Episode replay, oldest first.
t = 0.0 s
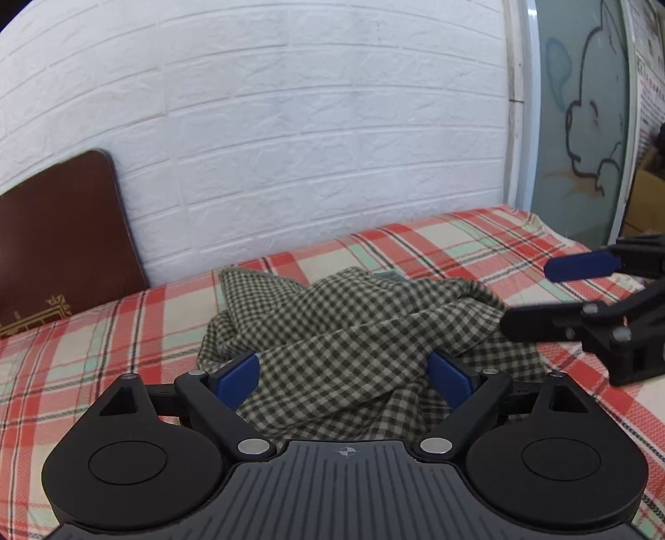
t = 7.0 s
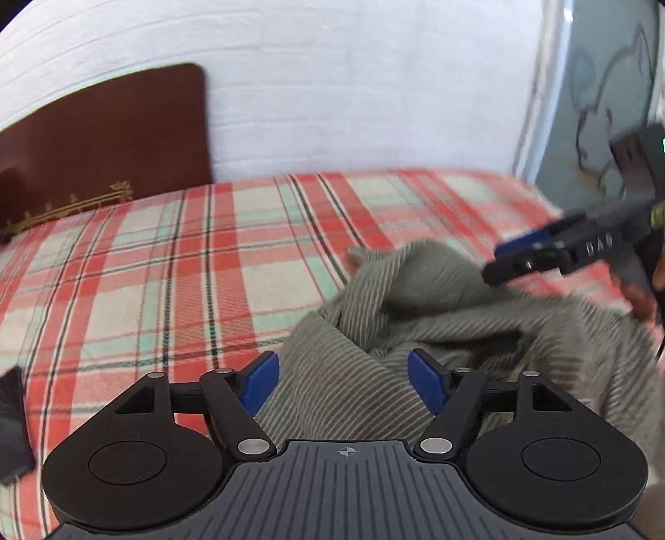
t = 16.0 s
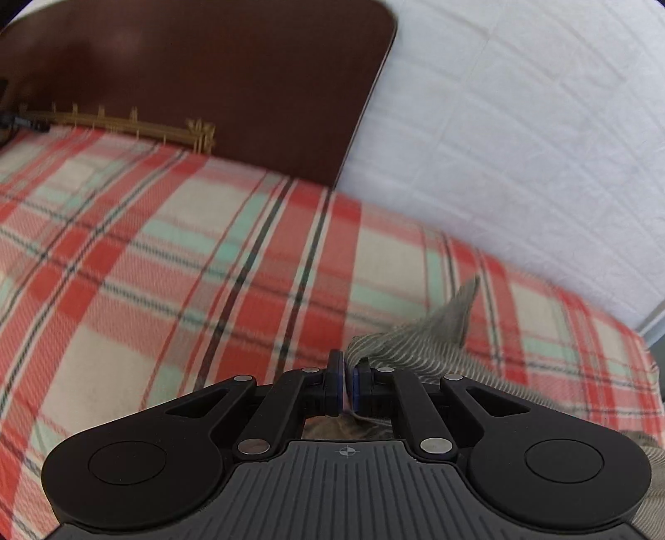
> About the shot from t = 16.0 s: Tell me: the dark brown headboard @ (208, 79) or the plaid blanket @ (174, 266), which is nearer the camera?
the plaid blanket
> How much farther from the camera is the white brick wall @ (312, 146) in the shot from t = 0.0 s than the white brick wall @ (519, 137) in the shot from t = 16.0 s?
0.152 m
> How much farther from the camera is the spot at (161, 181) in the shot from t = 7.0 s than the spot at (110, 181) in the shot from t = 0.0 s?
0.158 m
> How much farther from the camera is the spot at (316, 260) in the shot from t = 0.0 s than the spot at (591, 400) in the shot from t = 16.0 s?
0.173 m
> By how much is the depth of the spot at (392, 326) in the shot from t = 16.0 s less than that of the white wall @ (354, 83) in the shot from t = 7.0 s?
0.250 m
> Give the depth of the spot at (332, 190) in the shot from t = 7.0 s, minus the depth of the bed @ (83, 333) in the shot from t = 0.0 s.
0.184 m
